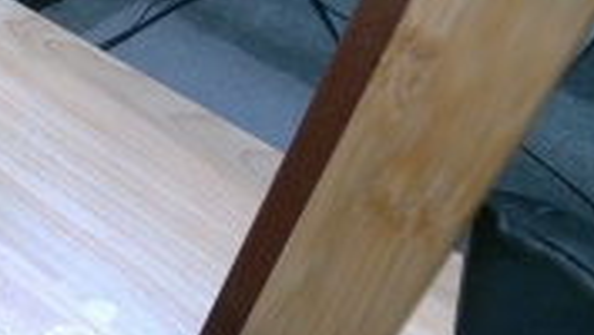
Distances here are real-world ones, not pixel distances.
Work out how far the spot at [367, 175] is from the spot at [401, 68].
0.014 meters.
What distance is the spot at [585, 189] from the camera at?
1.418 meters.
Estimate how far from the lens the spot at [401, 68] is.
0.089 meters.
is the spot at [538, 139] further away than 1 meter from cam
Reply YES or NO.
YES.
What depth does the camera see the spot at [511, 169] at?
1.419 meters.
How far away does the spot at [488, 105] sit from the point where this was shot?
0.088 meters.
